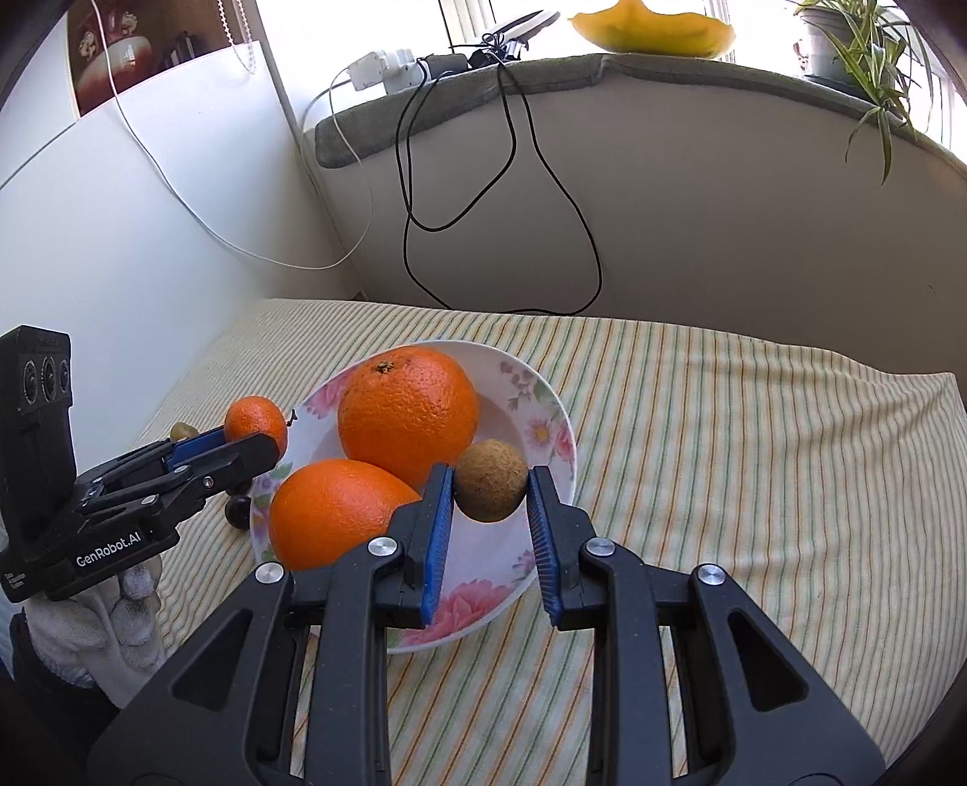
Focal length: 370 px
With respect to the camera, is the dark fruit near (237, 511) moved farther or closer when it's brought to the small brown fruit near (490, 487)? Answer in JSON.

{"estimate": "closer"}

To bring the dark fruit near (237, 511) to the flowered white plate near (544, 418), should the robot move it toward the left or the right side of the image? Answer in JSON.

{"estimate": "right"}

To reach the dark fruit near (237, 511), which way would the small brown fruit near (490, 487) need to slide across the image, right or left? Answer in JSON.

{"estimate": "left"}

if the fingers only open to 0.01 m, is the small brown fruit near (490, 487) too wide for them? Answer in JSON.

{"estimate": true}

Toward the small brown fruit near (490, 487): does the flowered white plate near (544, 418) go closer to the camera or farther from the camera? Answer in JSON.

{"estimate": "closer"}

